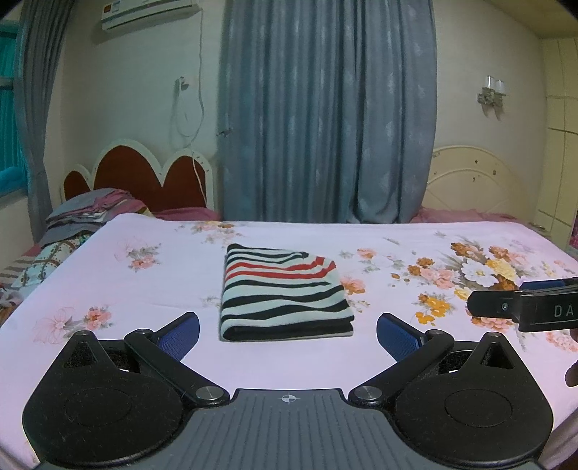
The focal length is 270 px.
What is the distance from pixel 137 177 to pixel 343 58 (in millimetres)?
1754

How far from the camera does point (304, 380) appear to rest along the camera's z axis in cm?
31.6

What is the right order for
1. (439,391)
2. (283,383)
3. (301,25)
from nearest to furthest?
(439,391) → (283,383) → (301,25)

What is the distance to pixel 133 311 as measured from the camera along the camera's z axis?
418mm

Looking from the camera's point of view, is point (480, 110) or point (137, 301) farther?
point (480, 110)

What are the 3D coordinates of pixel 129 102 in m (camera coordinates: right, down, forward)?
(-1.256, -1.129, 1.597)

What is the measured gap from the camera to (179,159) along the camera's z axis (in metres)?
1.775

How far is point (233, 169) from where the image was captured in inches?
71.12

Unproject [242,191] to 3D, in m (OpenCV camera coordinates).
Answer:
(-0.338, -0.395, 1.852)

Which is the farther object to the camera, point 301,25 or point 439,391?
point 301,25

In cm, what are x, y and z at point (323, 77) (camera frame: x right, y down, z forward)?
(22.8, -117.6, 158.7)

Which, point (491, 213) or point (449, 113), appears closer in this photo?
point (449, 113)

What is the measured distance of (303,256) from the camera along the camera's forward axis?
1.897 ft

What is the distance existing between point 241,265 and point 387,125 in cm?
170.5

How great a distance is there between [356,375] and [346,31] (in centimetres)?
208.6

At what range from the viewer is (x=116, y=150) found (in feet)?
5.519

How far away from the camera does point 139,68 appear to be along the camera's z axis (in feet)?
4.941

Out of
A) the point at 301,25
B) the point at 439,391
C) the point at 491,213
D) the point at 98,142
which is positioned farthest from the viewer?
the point at 491,213

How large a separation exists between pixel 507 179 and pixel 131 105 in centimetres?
347.4

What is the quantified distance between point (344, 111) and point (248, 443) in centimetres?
195.8

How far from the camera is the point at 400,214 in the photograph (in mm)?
1943

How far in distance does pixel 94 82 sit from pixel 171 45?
0.758m

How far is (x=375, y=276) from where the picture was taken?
0.576 m
